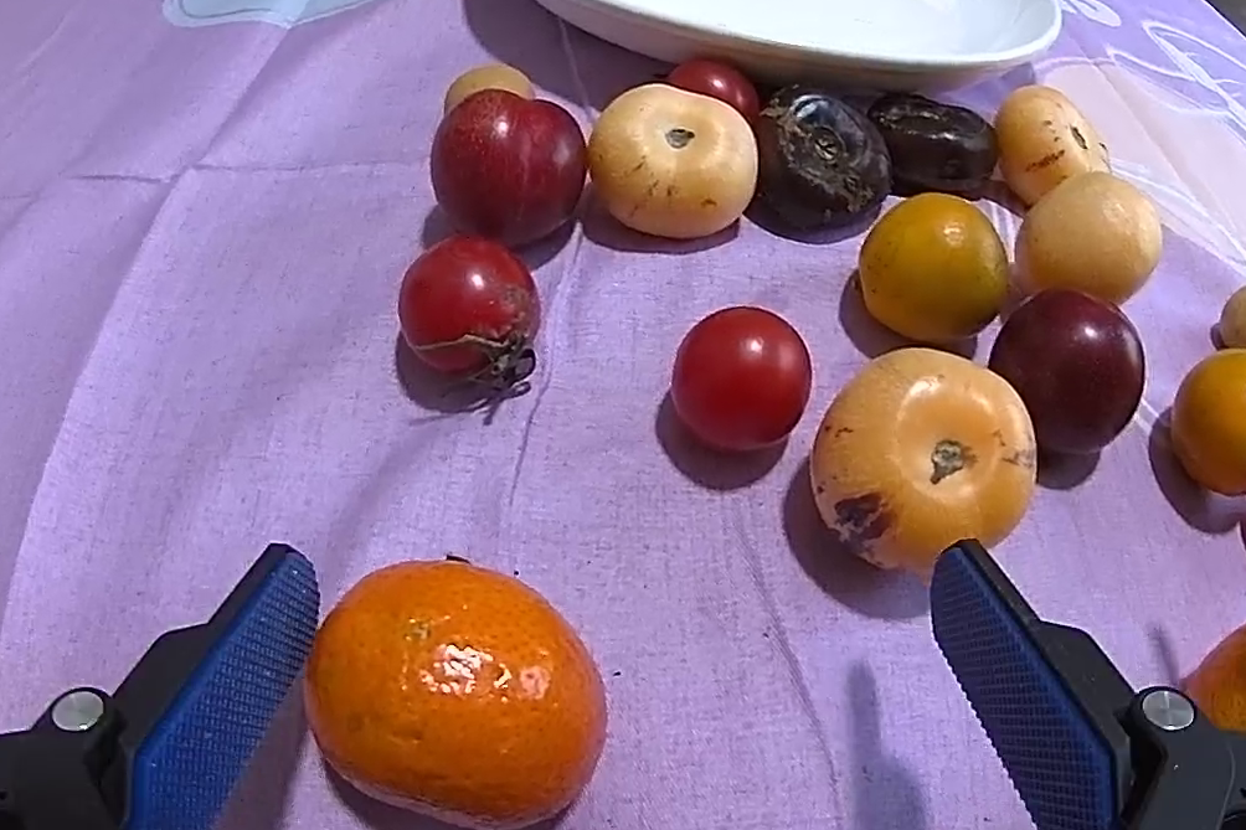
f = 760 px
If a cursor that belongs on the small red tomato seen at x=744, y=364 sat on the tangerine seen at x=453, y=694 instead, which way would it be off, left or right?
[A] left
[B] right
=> [A]
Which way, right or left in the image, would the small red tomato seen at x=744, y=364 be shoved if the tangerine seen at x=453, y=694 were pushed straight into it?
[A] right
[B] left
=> [A]
